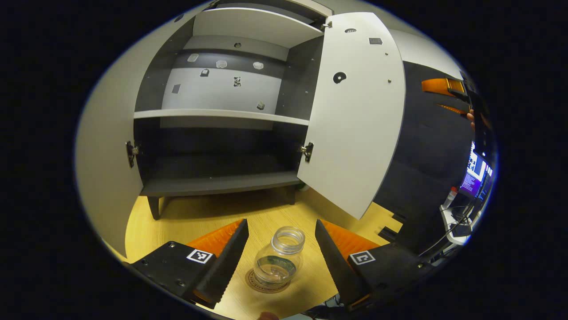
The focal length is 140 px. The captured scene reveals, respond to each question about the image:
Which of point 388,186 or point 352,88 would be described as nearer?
point 352,88

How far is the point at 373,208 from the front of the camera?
0.482 m

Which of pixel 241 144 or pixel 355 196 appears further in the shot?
pixel 241 144

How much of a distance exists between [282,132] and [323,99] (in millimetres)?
219

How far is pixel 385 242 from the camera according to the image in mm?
289

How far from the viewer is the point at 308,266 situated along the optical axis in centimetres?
23.4

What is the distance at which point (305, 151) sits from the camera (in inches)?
15.06

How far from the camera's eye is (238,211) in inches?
15.21

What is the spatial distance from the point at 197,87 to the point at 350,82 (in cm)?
51.2

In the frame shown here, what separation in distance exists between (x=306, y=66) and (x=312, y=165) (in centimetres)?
39.0

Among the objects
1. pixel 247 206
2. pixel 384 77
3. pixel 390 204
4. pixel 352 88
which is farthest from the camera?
pixel 390 204

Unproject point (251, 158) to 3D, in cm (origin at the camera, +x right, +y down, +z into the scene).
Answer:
(-11.4, -1.8, 51.3)

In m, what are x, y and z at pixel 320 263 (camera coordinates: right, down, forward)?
(0.088, 0.267, 0.241)

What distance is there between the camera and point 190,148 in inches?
17.68

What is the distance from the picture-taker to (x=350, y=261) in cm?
6.2

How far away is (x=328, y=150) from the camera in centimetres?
32.1

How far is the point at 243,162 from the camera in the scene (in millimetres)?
461

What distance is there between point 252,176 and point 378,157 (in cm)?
31.1

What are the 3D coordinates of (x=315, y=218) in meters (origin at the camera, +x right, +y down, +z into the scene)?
(0.102, 0.200, 0.408)

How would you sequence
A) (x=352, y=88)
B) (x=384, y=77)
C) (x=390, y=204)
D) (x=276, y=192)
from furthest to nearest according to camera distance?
(x=390, y=204) → (x=276, y=192) → (x=352, y=88) → (x=384, y=77)

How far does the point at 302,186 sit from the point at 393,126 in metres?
0.404

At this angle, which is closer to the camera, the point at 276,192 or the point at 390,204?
the point at 276,192

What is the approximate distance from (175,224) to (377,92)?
59.4 centimetres
